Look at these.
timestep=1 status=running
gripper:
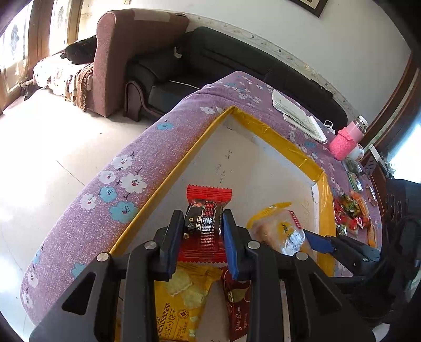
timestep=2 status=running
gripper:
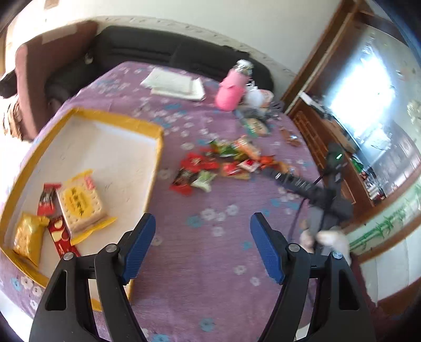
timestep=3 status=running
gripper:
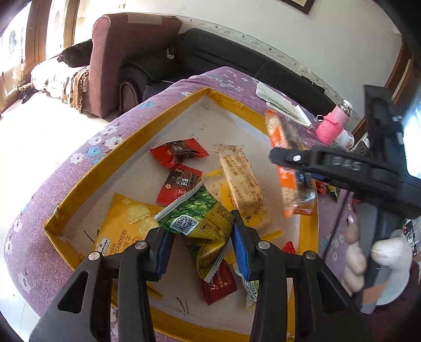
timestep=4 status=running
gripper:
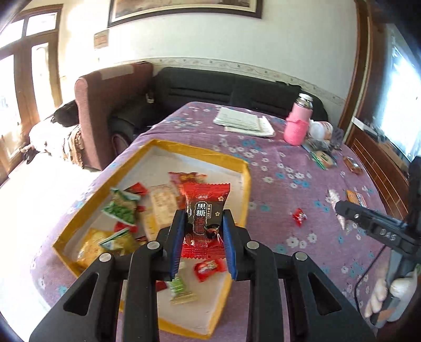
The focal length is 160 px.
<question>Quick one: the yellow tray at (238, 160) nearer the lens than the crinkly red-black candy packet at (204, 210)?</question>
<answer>No</answer>
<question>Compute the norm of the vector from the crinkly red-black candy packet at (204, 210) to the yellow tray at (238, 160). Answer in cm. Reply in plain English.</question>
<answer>The distance of the crinkly red-black candy packet at (204, 210) from the yellow tray at (238, 160) is about 23.3 cm.</answer>
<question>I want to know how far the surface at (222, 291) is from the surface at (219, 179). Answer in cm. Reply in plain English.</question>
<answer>A string stretched from the surface at (222, 291) to the surface at (219, 179) would measure 22.5 cm.</answer>
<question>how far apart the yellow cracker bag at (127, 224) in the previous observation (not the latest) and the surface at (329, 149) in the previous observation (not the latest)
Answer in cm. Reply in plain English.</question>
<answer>The distance separating the yellow cracker bag at (127, 224) in the previous observation (not the latest) and the surface at (329, 149) in the previous observation (not the latest) is roughly 15.6 cm.</answer>
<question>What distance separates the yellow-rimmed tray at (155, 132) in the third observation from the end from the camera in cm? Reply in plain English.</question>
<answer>Measured from the camera, the yellow-rimmed tray at (155, 132) in the third observation from the end is 30.6 cm away.</answer>
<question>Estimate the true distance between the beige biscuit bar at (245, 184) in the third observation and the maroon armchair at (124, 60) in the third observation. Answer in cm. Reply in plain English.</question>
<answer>distance from the beige biscuit bar at (245, 184) in the third observation to the maroon armchair at (124, 60) in the third observation is roughly 133.2 cm</answer>
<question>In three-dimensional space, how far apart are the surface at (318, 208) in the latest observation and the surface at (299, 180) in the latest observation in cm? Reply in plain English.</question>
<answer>As the crow flies, the surface at (318, 208) in the latest observation to the surface at (299, 180) in the latest observation is 9.3 cm.</answer>
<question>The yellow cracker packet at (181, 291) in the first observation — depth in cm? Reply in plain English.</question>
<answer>The distance from the camera to the yellow cracker packet at (181, 291) in the first observation is 9.3 cm.</answer>
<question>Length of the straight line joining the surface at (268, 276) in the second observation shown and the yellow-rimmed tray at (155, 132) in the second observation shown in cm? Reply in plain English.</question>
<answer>The vector from the surface at (268, 276) in the second observation shown to the yellow-rimmed tray at (155, 132) in the second observation shown has a length of 35.2 cm.</answer>
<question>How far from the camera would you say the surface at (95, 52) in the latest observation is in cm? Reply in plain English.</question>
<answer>Relative to the camera, the surface at (95, 52) in the latest observation sits at a depth of 147.0 cm.</answer>
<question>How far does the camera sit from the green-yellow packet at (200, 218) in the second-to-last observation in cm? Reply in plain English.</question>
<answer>The green-yellow packet at (200, 218) in the second-to-last observation lies at roughly 9.9 cm from the camera.</answer>
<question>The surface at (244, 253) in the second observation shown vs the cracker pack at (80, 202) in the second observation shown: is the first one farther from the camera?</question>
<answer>Yes</answer>
